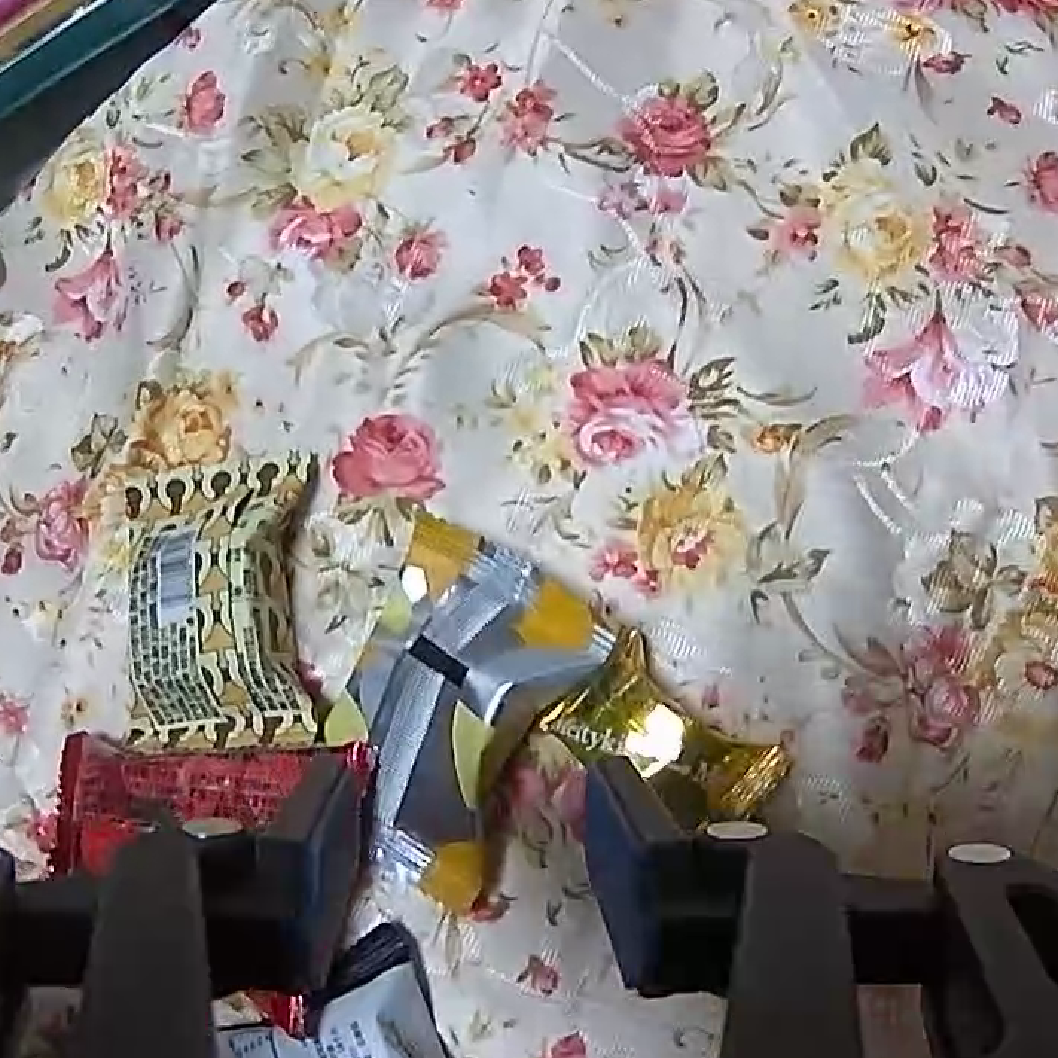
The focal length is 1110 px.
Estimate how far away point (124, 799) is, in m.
0.23
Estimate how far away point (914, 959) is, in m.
0.08
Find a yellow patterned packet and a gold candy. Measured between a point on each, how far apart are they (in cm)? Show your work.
Yellow patterned packet: at (210, 533), depth ≈ 24.8 cm
Gold candy: at (615, 715), depth ≈ 21.6 cm
Offset across the image ≈ 9.5 cm
Depth offset = 24.8 - 21.6 = 3.2 cm
Total distance = sqrt(offset across the image^2 + depth offset^2) = sqrt(9.5^2 + 3.2^2) = 10.0 cm
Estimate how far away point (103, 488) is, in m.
0.28
